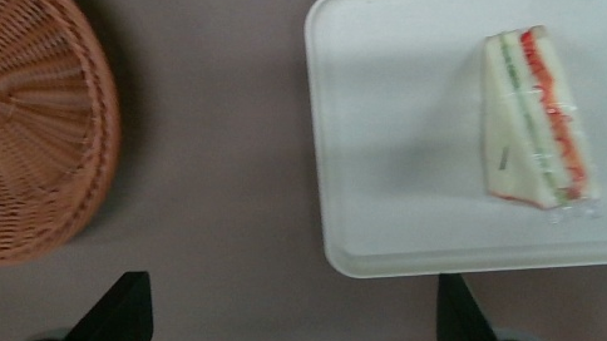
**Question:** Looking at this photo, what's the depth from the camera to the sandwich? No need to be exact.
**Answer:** 35 centimeters

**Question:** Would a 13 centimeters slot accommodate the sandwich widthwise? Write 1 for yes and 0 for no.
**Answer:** 1

